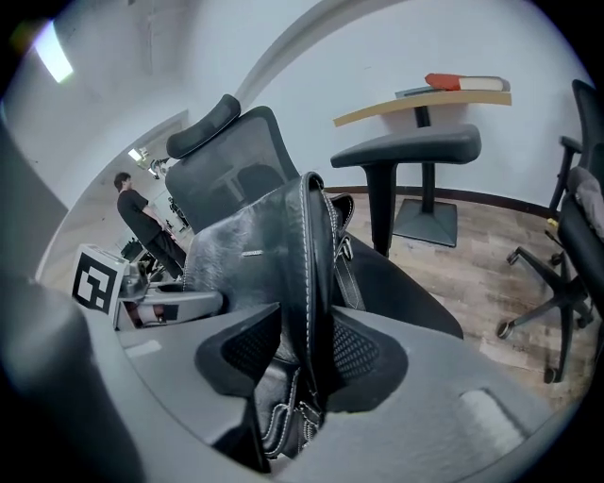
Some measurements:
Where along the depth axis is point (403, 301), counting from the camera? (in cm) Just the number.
19

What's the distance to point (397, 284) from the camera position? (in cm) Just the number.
22

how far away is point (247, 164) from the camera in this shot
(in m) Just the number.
0.44

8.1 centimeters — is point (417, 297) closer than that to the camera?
No.

